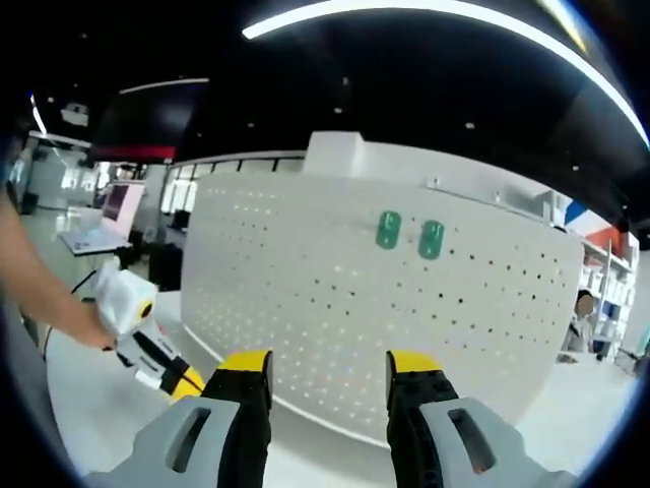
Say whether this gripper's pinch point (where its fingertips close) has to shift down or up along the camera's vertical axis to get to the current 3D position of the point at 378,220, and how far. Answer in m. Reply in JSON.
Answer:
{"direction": "up", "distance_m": 0.092}

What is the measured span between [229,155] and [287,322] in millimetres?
4981

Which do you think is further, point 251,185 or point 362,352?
point 251,185

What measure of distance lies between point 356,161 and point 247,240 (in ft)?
8.772

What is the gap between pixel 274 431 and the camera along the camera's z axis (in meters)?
0.227

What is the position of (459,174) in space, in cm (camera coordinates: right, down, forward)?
(166.7, -97.9, 225.3)

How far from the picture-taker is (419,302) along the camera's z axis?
227 millimetres

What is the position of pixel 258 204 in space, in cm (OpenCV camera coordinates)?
(-11.2, -7.4, 32.5)

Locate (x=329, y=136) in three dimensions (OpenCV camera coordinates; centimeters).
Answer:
(1.2, -161.8, 274.3)

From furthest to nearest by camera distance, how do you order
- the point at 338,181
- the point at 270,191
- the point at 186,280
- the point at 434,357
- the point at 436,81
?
the point at 436,81
the point at 186,280
the point at 270,191
the point at 338,181
the point at 434,357

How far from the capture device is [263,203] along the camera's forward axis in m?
0.321

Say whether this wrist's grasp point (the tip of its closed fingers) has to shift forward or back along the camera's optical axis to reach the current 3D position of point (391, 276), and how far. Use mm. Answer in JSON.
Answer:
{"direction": "forward", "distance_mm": 114}

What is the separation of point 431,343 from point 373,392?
0.105 m

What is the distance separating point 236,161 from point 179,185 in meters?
1.769

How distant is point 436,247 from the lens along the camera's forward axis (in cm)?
22.2

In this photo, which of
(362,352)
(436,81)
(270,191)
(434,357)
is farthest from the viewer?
(436,81)

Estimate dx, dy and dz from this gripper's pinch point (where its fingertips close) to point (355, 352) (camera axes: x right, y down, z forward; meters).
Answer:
(0.024, 0.074, 0.126)

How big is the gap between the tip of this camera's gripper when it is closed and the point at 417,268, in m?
0.141

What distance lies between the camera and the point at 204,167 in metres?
4.389

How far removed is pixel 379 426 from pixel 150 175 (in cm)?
329.0

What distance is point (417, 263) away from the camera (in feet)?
0.754

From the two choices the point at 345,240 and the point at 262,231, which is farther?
the point at 262,231

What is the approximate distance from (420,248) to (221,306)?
34.4 cm

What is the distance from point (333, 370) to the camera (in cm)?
26.5

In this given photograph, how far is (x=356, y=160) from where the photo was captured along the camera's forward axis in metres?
2.689

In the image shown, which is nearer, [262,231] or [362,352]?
[362,352]

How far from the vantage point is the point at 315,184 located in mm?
286
